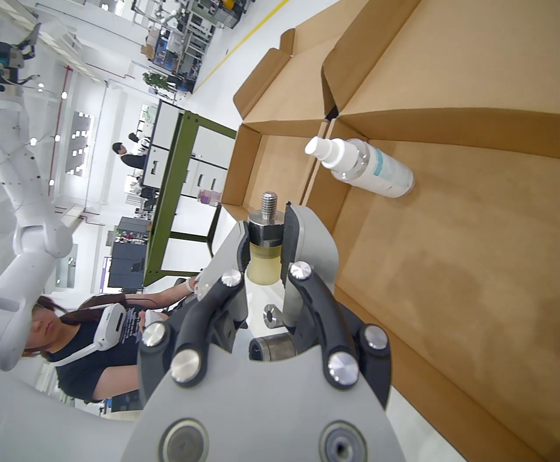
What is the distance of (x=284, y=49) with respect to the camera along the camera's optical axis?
487mm

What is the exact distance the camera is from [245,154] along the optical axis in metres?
0.548

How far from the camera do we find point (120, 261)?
4.512 metres

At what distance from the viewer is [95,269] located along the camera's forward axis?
5288 millimetres

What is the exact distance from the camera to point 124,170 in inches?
216.76

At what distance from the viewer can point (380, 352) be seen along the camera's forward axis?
0.214 ft

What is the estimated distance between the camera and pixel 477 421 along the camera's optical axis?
13.7 cm

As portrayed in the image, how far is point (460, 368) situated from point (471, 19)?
0.320 meters

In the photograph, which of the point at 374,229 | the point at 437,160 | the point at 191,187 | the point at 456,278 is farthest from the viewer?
the point at 191,187

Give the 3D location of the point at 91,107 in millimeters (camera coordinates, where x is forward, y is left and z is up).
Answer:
(5222, 4723, 3046)

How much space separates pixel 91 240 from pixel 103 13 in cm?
547.5

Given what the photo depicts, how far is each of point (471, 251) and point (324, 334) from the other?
197 millimetres

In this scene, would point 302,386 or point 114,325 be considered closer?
point 302,386

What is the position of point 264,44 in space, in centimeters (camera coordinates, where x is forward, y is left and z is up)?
(225.4, 8.1, 200.5)

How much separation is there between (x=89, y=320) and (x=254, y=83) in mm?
1064

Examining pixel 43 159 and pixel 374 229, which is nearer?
pixel 374 229

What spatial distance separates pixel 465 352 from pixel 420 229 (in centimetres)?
11.7

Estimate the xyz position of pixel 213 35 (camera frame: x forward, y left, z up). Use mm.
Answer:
(4968, 1442, 4686)

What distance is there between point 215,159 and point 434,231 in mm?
2079

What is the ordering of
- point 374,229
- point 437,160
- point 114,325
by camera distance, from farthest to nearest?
1. point 114,325
2. point 374,229
3. point 437,160

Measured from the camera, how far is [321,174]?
26.9 centimetres

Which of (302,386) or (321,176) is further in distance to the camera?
(321,176)

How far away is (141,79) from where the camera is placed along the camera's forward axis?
5.461 metres
